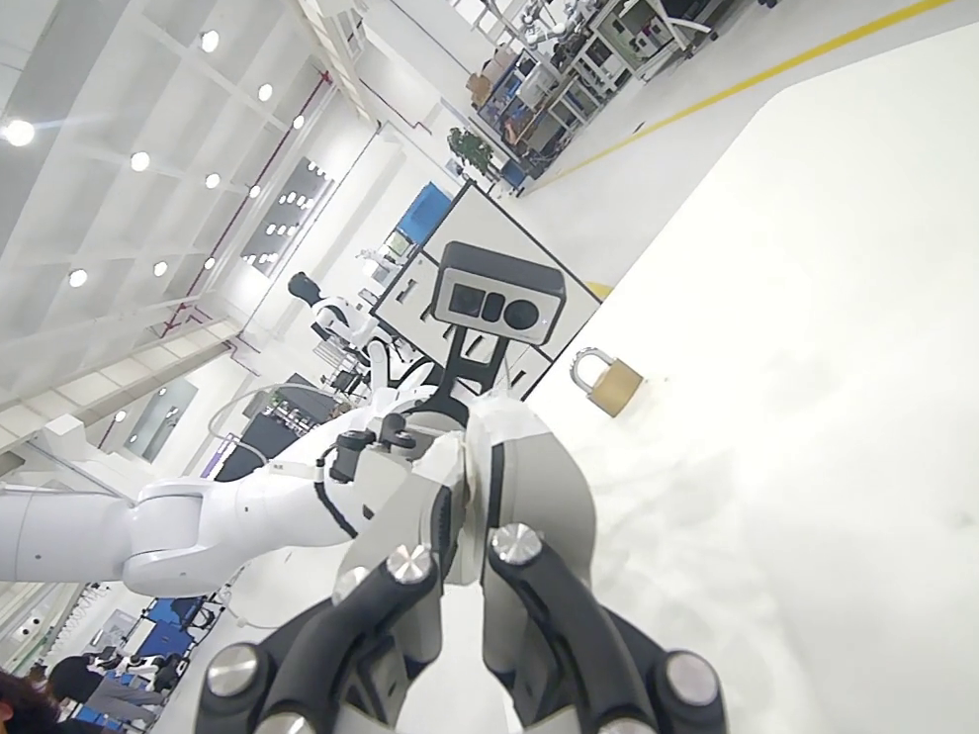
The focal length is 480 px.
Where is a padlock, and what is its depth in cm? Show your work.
Position in the image: (617, 386)
Opposite edges: (588, 397), (616, 359)
Apparent size = sqrt((616 - 588)^2 + (397 - 359)^2) = 47 px
Real size: about 4.0 cm
Depth = focal length * real size / apparent size = 480 * 4.0 / 47 = 40.9 cm
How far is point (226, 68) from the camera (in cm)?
422.4
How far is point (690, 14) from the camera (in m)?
3.472
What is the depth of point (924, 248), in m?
0.250
